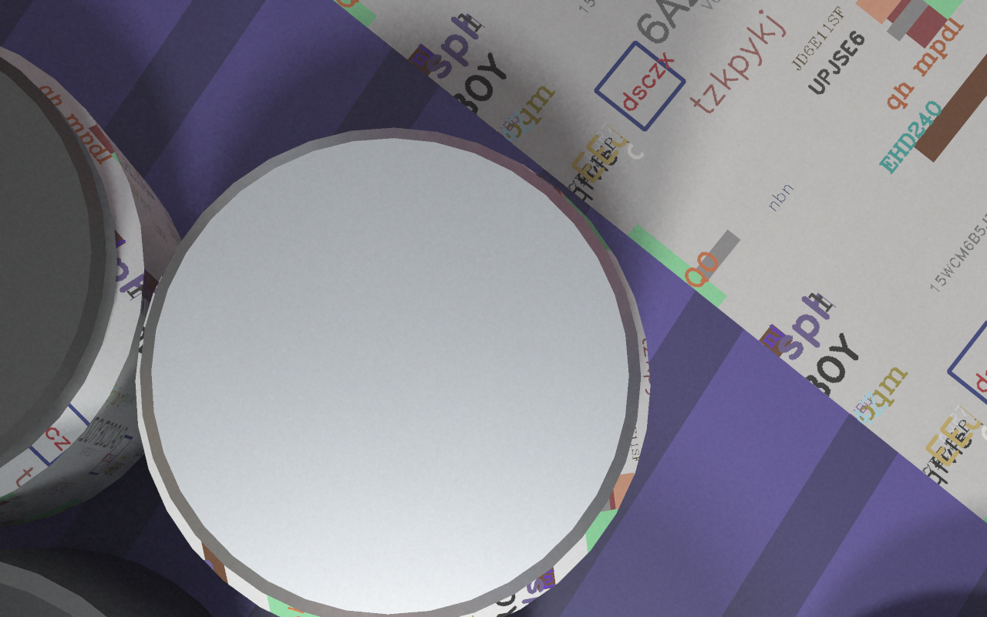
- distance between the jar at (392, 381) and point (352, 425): 0.009 m
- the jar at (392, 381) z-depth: 0.307 m
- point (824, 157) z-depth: 0.426 m
